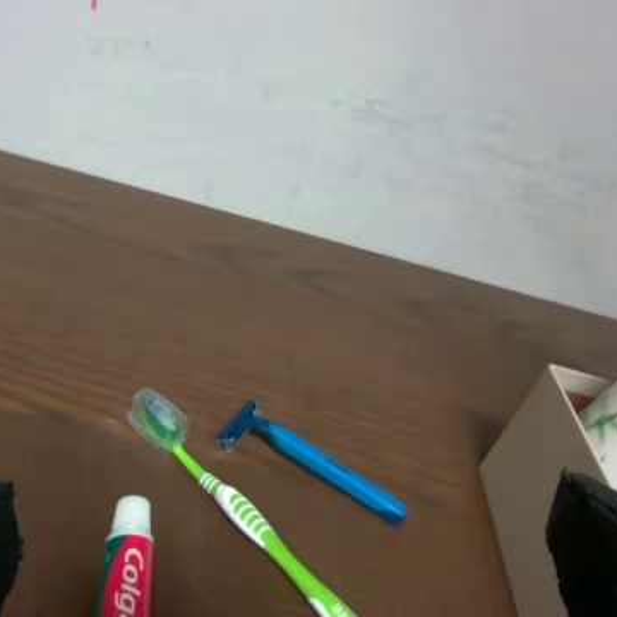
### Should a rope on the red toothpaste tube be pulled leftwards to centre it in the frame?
No.

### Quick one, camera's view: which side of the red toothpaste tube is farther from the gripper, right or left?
Left.

